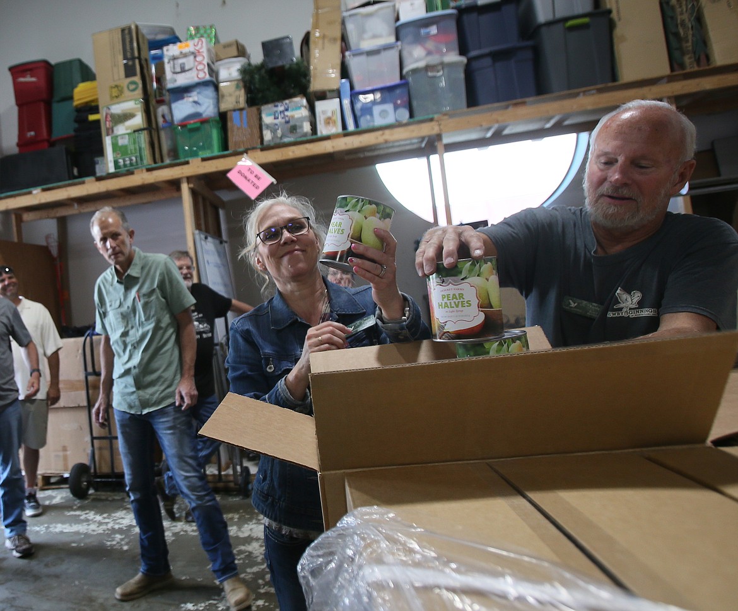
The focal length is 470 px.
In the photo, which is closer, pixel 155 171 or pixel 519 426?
pixel 519 426

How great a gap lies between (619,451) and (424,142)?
3.42 meters

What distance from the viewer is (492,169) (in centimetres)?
404

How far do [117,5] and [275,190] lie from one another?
272 centimetres

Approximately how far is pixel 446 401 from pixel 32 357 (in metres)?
3.17

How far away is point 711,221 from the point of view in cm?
101

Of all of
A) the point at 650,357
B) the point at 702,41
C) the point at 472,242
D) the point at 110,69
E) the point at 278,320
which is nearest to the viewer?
the point at 650,357

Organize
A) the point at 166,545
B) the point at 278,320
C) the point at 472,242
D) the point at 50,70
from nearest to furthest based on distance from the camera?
the point at 472,242
the point at 278,320
the point at 166,545
the point at 50,70

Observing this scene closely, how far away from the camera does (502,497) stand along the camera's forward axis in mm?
584

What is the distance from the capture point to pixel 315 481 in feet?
3.53

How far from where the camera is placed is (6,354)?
271 centimetres

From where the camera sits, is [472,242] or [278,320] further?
[278,320]

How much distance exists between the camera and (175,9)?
15.3 feet

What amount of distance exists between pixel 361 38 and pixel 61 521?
4028 millimetres

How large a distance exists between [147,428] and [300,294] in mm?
1414

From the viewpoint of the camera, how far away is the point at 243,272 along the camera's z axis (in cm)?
438

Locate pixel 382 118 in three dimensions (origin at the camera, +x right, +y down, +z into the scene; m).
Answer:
(0.10, -1.40, 3.53)

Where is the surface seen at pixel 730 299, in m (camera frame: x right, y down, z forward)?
(0.73, -0.01, 0.95)

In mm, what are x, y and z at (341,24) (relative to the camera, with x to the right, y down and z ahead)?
(-217, -2219, 3717)

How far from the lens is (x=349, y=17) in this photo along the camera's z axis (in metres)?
3.61

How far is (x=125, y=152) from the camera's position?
3814 millimetres

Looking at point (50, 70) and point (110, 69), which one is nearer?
point (110, 69)

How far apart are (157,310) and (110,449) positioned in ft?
5.94
